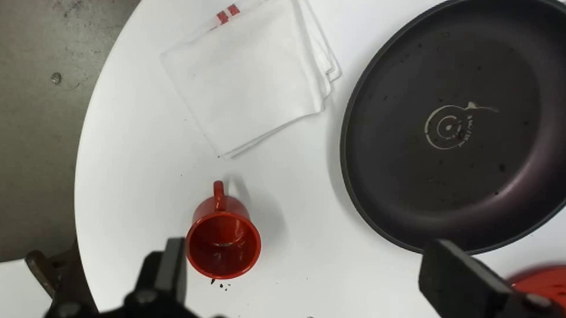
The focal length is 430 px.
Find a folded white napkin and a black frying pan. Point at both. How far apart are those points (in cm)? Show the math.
Folded white napkin: pixel (249, 83), depth: about 51.0 cm
Black frying pan: pixel (466, 123), depth: about 54.6 cm
Offset across the image: about 28.1 cm
Depth offset = 54.6 - 51.0 = 3.6 cm
Distance = sqrt(offset across the image^2 + depth offset^2) = sqrt(28.1^2 + 3.6^2) = 28.3 cm
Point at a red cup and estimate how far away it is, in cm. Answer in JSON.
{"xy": [224, 245], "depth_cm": 58.6}
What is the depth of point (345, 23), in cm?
50.5
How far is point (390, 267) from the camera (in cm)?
61.4
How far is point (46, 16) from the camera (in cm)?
115.1
